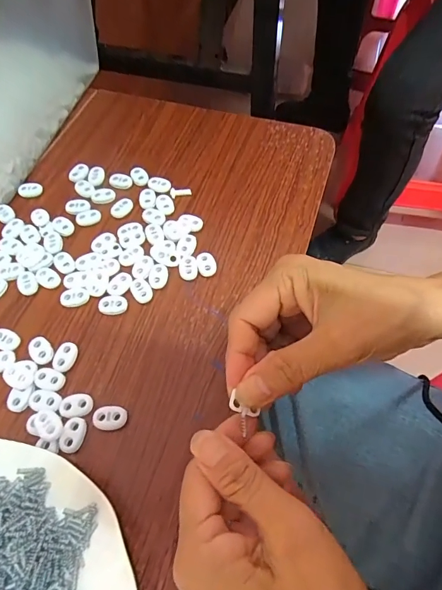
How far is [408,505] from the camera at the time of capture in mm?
341

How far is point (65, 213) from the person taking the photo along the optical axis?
360 mm

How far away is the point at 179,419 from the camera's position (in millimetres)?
270

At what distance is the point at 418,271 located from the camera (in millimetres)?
948

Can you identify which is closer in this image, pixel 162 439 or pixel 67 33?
pixel 162 439

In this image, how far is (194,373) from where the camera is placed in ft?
0.937

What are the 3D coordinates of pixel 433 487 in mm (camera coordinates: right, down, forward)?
(186, 169, 339)

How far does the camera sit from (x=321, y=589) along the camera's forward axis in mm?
148

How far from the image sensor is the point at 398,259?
0.964m

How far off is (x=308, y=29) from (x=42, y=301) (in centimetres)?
116.6

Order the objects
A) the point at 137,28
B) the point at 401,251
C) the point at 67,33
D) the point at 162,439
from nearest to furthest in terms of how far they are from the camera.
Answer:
the point at 162,439
the point at 67,33
the point at 401,251
the point at 137,28

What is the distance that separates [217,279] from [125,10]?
1519mm

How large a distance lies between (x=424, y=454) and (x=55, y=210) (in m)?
0.408

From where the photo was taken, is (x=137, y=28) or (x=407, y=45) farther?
(x=137, y=28)

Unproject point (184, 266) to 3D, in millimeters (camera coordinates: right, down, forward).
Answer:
(-31, -24, 325)

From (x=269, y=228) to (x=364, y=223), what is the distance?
53.7 cm

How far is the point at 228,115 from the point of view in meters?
0.422

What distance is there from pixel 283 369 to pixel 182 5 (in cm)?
140.4

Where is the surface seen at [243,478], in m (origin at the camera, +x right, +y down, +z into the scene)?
(0.010, 0.083, 0.176)

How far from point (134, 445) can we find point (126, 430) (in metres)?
0.011

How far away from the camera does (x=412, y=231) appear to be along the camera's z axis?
3.254 ft

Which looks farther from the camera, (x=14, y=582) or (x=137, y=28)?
(x=137, y=28)

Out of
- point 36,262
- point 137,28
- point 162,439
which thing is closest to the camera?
point 162,439
